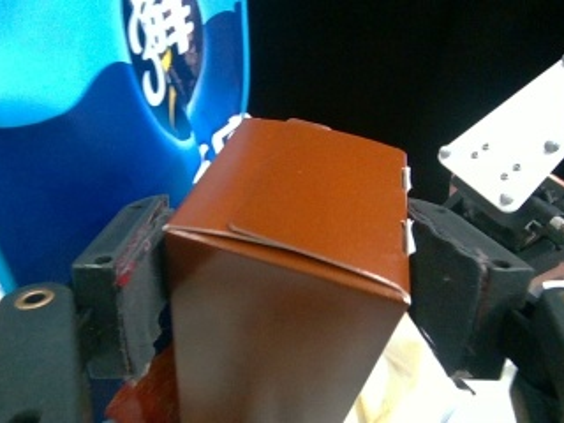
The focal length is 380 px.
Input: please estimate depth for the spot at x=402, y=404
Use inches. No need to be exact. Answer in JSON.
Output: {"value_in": 10}
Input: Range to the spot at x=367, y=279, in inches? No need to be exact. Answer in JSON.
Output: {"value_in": 3}
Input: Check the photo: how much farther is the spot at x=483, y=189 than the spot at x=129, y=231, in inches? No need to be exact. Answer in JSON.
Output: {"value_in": 6}
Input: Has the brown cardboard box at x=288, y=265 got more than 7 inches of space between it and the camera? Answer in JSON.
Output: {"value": false}
